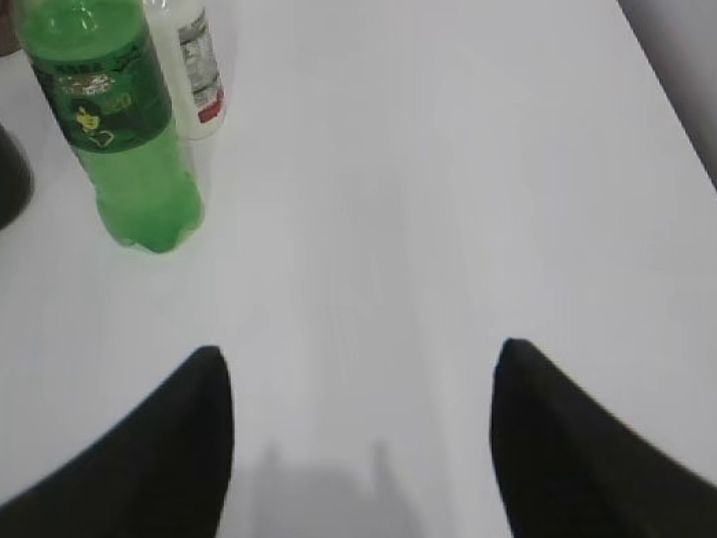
### So how far away from us is the point at column 452, row 212 in this picture? Measure in millimeters.
435 millimetres

### Tell me the distance between the camera and the point at column 581, row 334. Measure in millimeters.
379 millimetres

### What is the depth value of the point at column 338, row 11? Measure in millimeters.
571 millimetres

### How far off is the point at column 388, row 227 from whoever took this picture? Measure in millimeters.
427 millimetres

### The point at column 121, row 239 — depth? Measure in millimeters.
403 millimetres

### Give the depth of the point at column 257, row 320 relative to the camera. Measure in millimeters.
386 millimetres

### Find the distance between the point at column 158, row 19 and the camera. Measure in millimeters.
402 millimetres

### how far apart the point at column 338, row 11 and the point at column 158, row 19
Measure in millimeters.
209 millimetres

